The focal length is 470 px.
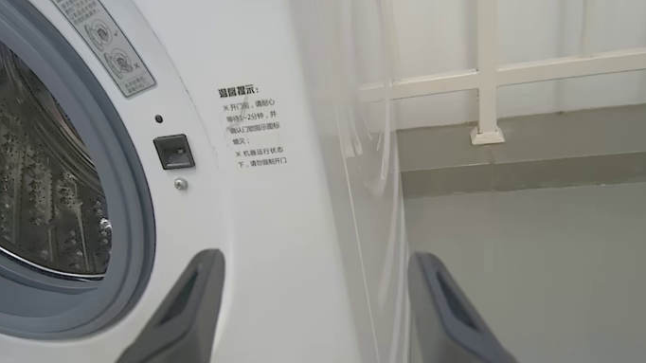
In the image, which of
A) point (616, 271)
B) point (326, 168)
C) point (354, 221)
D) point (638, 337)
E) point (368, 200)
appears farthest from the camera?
point (616, 271)

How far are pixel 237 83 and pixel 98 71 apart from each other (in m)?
0.09

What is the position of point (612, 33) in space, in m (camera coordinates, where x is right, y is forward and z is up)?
(0.554, 0.915, 0.283)

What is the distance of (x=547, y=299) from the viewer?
73.0 centimetres

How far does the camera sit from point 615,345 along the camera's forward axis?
633mm

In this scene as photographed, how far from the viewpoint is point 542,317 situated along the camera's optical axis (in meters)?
0.70

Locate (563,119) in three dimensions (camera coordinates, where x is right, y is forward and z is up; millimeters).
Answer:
(541, 1078, 137)

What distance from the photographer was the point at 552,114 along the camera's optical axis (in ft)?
3.58

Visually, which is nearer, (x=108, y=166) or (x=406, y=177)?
(x=108, y=166)

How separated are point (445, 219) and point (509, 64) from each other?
1.112ft

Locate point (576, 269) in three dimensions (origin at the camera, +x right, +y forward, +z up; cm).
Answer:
(41.4, 77.7, -14.6)

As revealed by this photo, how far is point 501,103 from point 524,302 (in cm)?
51.6

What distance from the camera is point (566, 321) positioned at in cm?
68.6

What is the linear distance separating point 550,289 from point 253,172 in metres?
0.66

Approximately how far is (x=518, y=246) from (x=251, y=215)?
0.71m

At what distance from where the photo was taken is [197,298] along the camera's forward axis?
8.4 cm

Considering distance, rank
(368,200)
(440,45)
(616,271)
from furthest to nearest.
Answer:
(440,45)
(616,271)
(368,200)

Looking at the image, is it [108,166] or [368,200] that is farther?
[368,200]

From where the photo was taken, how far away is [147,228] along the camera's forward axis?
31.4 centimetres

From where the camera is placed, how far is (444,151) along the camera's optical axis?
1031mm

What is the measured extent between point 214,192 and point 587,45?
2.951ft

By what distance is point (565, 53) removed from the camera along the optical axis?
0.95m

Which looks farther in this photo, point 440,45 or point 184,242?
point 440,45
